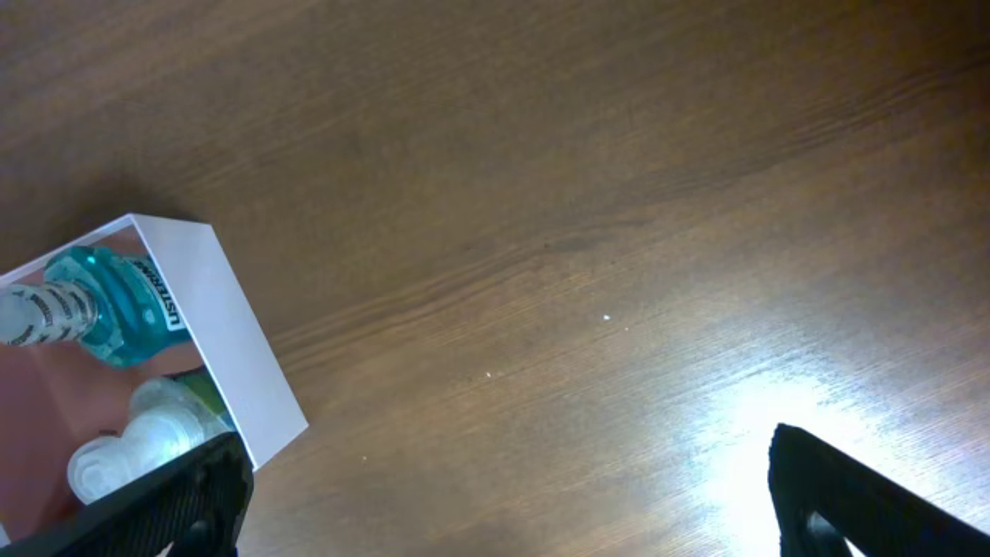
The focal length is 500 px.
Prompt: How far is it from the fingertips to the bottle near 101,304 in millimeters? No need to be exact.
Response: 294 millimetres

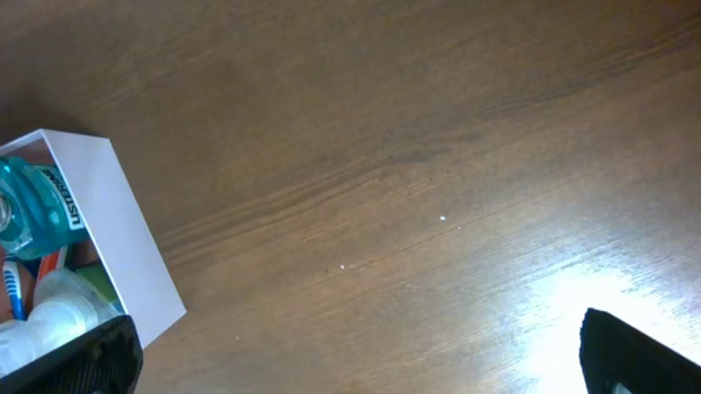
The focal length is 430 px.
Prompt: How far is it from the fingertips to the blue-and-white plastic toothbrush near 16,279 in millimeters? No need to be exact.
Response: 363 millimetres

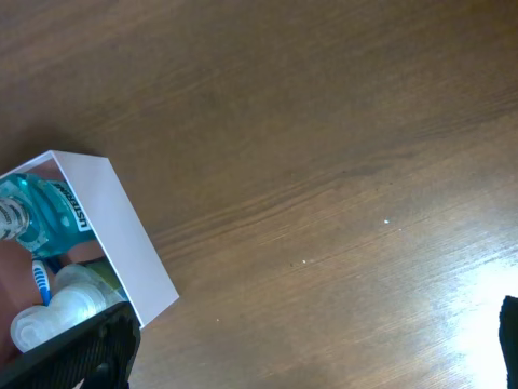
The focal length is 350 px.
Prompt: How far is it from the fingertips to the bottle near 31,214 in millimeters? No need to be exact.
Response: 294 millimetres

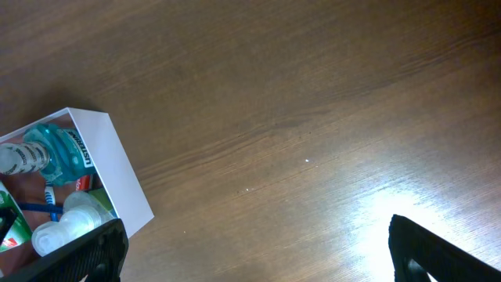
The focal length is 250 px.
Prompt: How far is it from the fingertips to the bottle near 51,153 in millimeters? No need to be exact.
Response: 294 millimetres

